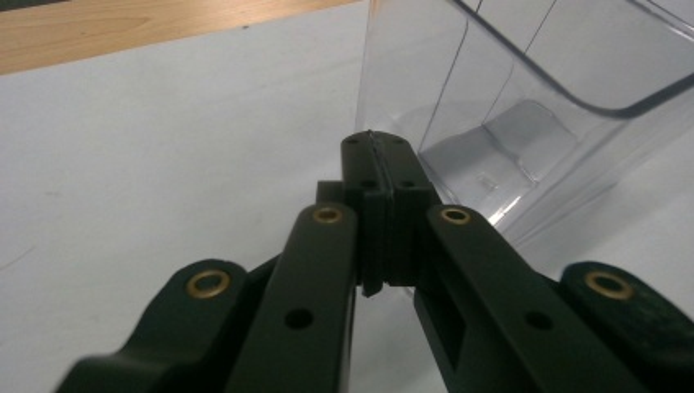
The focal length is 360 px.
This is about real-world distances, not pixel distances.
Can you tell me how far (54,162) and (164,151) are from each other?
4.5cm

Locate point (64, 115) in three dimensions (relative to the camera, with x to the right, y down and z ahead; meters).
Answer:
(-0.133, -0.038, 0.166)

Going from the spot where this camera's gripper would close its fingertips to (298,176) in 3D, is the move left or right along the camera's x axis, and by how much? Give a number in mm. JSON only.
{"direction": "left", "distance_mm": 26}

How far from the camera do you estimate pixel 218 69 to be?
192mm

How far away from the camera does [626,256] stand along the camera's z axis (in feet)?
0.50

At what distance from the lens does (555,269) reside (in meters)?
0.15

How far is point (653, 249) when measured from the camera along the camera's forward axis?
154 mm

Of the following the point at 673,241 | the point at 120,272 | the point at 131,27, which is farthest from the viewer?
the point at 131,27

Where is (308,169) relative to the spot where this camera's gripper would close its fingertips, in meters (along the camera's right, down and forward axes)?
(-0.022, -0.008, 0.054)

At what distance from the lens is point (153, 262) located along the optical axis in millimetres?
133

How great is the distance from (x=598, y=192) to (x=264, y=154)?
0.16 metres

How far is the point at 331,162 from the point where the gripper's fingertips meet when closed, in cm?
5.9

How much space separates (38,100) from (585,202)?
0.865 feet

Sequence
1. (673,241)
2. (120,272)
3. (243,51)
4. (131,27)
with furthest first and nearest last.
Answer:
1. (131,27)
2. (243,51)
3. (673,241)
4. (120,272)

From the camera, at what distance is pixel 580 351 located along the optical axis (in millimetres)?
48

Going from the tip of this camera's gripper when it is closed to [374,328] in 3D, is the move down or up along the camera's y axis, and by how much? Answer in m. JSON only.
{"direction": "down", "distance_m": 0.052}

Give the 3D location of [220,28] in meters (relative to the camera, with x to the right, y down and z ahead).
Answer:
(-0.085, -0.113, 0.236)

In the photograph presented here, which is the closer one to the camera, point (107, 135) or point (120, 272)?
point (120, 272)

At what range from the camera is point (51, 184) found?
0.15 m

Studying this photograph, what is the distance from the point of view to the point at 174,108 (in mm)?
174

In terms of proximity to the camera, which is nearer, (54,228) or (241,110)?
(54,228)

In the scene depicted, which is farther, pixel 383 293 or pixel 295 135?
pixel 295 135

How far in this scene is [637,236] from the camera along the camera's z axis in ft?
0.52

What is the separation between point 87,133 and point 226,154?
0.213ft

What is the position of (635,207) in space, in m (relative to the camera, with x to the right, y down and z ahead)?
(0.136, 0.005, 0.166)

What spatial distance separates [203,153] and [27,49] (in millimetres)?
155

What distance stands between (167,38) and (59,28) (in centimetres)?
6.9
